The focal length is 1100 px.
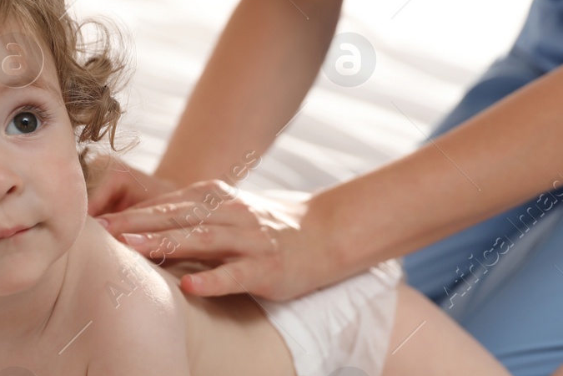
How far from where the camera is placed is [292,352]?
95 centimetres

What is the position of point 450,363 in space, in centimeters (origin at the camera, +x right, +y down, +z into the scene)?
(15, 16, 99)

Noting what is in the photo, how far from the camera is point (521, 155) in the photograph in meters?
0.98

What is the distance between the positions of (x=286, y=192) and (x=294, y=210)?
0.10 metres

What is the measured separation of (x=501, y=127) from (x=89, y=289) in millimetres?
395

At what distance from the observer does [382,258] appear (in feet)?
3.19

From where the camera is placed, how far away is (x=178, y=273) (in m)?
0.94

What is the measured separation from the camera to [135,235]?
90 cm

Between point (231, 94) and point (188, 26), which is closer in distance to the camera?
point (231, 94)

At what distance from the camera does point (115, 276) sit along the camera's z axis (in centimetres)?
81

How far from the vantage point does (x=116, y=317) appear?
0.79m

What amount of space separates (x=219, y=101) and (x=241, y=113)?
3 centimetres

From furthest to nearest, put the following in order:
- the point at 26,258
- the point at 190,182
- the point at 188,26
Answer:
the point at 188,26
the point at 190,182
the point at 26,258

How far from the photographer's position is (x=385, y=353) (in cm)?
98

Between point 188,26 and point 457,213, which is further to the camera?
point 188,26

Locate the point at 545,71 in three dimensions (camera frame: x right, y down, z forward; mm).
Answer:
(299, -132, 1290)

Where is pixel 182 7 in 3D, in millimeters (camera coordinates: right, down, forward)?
(-175, -317, 1940)

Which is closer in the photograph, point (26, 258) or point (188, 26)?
point (26, 258)

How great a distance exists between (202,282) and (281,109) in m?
0.40

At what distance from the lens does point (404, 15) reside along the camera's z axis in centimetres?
216

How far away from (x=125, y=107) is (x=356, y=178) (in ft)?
1.75

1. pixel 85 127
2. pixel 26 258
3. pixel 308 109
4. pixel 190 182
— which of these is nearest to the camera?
pixel 26 258

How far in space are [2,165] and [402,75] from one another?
111cm
